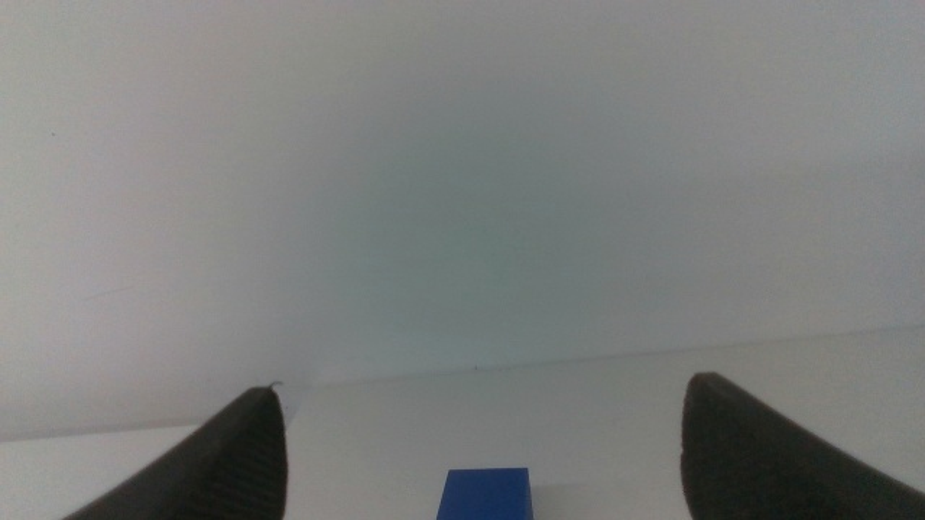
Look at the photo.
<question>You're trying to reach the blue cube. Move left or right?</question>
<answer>right</answer>
